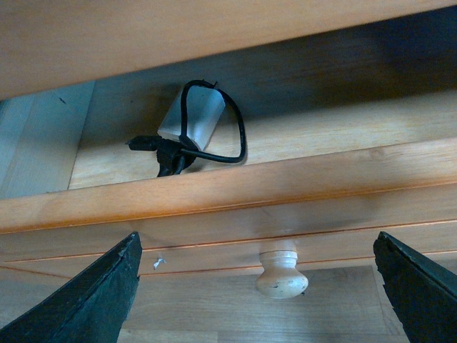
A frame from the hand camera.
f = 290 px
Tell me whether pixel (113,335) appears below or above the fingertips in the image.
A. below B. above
A. below
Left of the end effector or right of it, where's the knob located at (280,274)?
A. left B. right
B. right
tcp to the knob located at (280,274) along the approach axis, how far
1.0cm
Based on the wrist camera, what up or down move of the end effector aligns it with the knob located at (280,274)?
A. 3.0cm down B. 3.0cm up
A. 3.0cm down
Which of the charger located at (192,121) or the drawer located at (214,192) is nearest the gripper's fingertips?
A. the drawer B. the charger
A. the drawer
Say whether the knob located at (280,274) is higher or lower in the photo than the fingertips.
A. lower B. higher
A. lower
